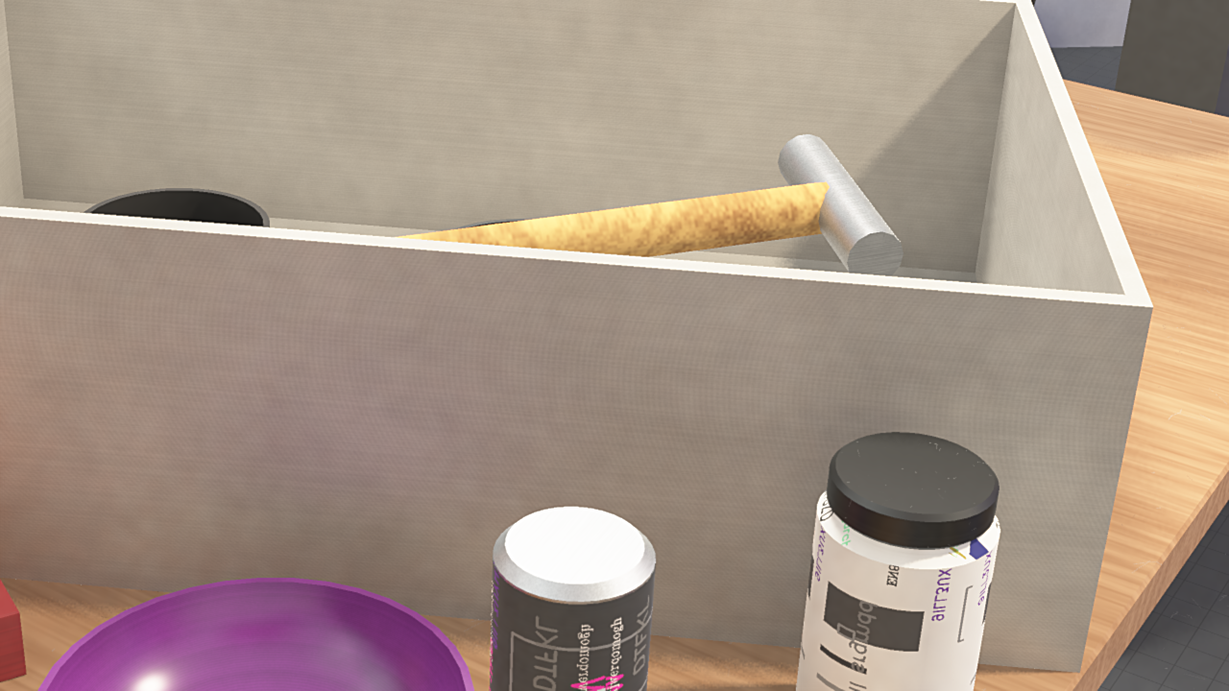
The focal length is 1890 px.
I want to know how far the jar at pixel (900, 567) is from the camera. A rough figure will do. Tell me briefly.
Answer: 67 cm from the camera.
What's the distance between the jar at pixel (900, 567) and the point at (914, 82)? A rough figure will do. Answer in a sentence.
Answer: They're about 48 cm apart.
Kindly provide the distance between the point at (1191, 423) and the point at (264, 105). A rough figure will do. Tell me briefly.
Answer: Looks like 56 cm.
Is the point at (343, 240) more than 180 cm from where the picture was taken?
Answer: No.
